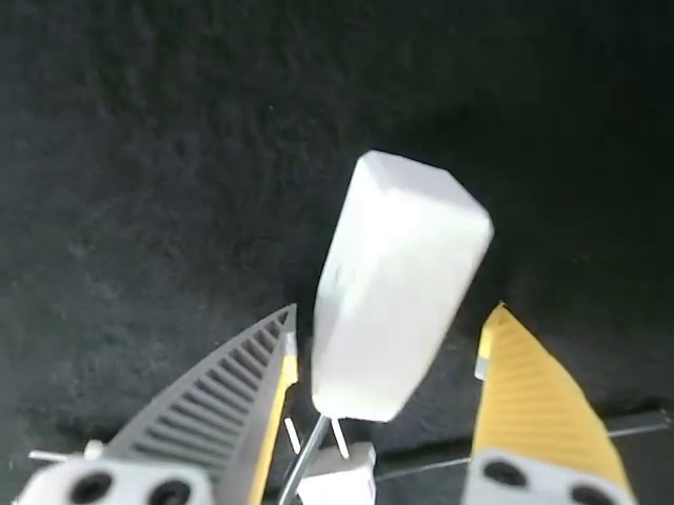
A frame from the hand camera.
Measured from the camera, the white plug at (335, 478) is 12.8 cm away.
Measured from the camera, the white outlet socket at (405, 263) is 8.3 cm away.
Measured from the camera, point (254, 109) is 10.5 cm away.
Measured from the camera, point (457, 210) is 8.1 cm away.
